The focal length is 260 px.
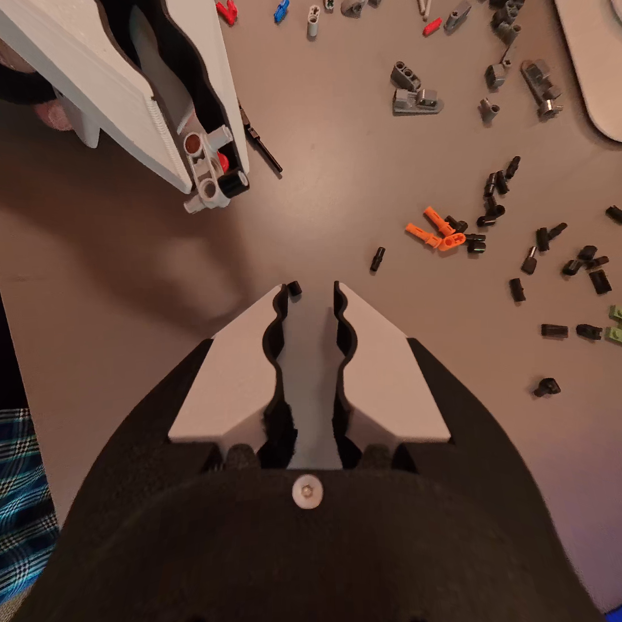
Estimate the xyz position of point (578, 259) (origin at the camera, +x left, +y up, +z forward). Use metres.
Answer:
(-0.190, 0.036, 0.185)

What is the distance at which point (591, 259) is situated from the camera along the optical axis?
182 millimetres

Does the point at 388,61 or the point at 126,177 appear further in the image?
the point at 388,61

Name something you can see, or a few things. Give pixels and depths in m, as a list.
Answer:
- small black pin [294, 288]: 0.166 m
- assembly [198, 168]: 0.088 m
- grey table [319, 168]: 0.180 m

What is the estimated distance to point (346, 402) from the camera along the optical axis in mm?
72

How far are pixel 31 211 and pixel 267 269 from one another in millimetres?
150

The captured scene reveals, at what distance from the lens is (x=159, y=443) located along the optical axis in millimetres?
61

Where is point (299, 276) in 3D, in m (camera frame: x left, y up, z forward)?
(0.007, 0.022, 0.171)

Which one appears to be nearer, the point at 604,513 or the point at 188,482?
the point at 188,482

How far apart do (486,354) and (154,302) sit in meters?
0.216

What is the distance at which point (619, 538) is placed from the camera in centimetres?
16.4

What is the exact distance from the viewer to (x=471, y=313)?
176 millimetres

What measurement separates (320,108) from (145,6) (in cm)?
11.9

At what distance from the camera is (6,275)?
0.516 feet

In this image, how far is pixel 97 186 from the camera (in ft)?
0.550

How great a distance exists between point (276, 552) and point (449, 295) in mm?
174

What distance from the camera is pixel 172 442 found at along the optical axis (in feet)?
0.203

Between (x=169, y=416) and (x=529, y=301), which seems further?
(x=529, y=301)
